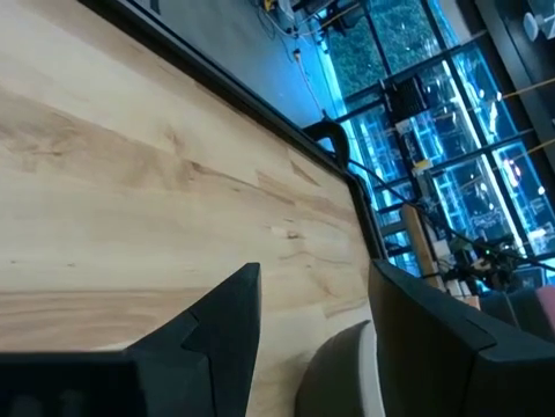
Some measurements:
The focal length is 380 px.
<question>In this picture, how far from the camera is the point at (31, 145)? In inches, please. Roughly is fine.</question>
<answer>8 inches</answer>
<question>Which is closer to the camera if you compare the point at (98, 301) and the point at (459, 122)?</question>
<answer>the point at (98, 301)</answer>
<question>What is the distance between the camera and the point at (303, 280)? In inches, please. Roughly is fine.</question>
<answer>17 inches</answer>
